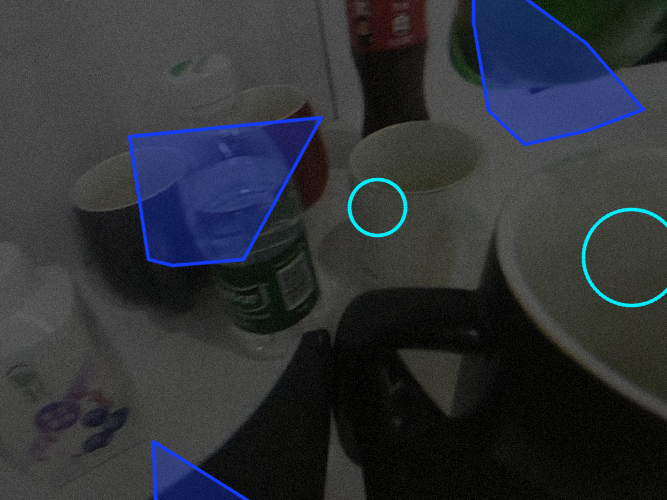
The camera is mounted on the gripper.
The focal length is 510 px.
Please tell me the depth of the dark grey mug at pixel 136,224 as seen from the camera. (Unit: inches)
12.6 inches.

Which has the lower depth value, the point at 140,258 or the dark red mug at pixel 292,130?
The point at 140,258.

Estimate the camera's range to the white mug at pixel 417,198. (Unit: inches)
10.9 inches.

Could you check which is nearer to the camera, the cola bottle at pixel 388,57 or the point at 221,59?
The point at 221,59.

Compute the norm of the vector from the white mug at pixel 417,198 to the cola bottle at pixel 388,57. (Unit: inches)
6.3 inches.

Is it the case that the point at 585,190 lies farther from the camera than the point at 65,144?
No.

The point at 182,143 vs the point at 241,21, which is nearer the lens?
The point at 182,143.

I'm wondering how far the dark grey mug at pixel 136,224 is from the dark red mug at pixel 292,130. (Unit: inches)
5.5 inches.

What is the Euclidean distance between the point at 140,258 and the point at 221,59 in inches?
6.0 inches.

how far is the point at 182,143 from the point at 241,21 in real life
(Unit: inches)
9.5 inches.

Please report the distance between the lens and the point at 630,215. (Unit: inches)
5.0 inches.

